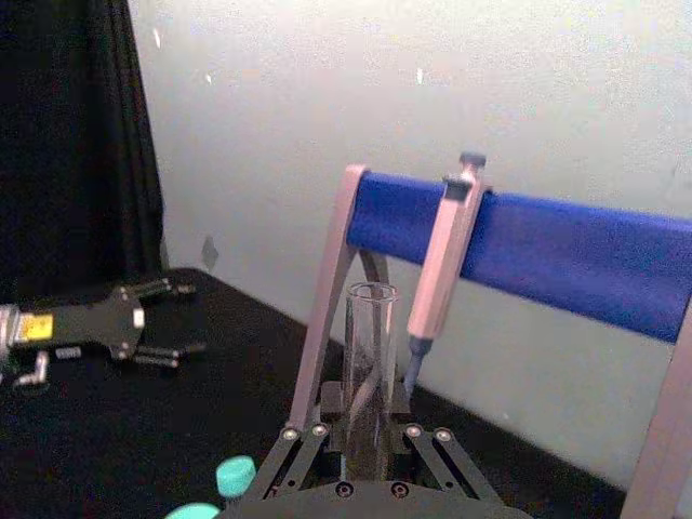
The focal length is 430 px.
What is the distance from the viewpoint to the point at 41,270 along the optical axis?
893 millimetres

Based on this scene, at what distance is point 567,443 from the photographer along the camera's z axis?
423 mm

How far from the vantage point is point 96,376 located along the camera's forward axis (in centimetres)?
52.8

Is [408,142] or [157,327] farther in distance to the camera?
[157,327]

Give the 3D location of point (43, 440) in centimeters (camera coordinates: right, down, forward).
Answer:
(-30.2, 18.2, 42.5)

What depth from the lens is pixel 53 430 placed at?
0.439 meters

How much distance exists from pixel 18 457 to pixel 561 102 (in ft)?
1.953

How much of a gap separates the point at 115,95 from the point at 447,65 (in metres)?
0.749

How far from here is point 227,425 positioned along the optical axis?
17.99 inches

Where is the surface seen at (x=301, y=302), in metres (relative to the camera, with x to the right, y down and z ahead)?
(-0.068, 0.069, 0.691)

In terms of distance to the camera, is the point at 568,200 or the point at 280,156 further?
the point at 280,156

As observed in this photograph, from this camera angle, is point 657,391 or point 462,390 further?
point 462,390

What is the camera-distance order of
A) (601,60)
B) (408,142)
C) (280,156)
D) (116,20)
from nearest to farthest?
(601,60), (408,142), (280,156), (116,20)

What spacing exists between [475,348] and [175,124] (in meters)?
0.719

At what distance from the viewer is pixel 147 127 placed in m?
0.923

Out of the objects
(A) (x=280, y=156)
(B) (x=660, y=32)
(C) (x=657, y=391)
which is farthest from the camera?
(A) (x=280, y=156)

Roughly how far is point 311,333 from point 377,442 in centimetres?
28.9

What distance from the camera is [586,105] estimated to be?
0.350 metres

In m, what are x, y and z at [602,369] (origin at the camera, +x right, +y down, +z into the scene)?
(0.237, 0.100, 0.386)

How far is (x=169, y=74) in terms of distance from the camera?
0.825m

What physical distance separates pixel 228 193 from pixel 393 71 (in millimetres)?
409

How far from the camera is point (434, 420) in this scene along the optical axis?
0.474 m

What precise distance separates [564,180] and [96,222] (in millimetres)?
942
